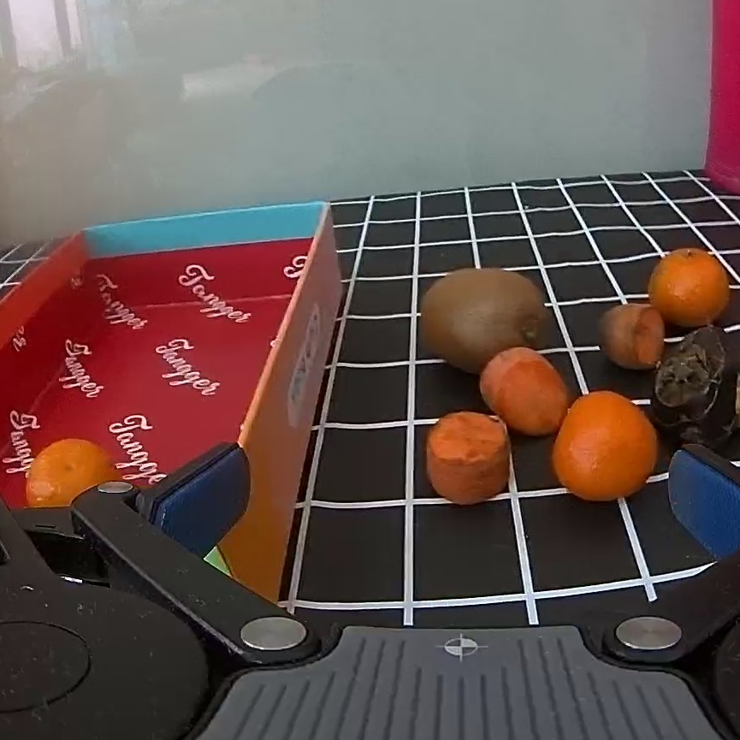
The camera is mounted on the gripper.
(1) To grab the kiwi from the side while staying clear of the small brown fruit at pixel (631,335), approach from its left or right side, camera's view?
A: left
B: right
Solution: A
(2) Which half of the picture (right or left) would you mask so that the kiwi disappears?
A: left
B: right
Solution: B
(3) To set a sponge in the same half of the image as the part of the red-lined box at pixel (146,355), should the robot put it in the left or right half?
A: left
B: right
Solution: A
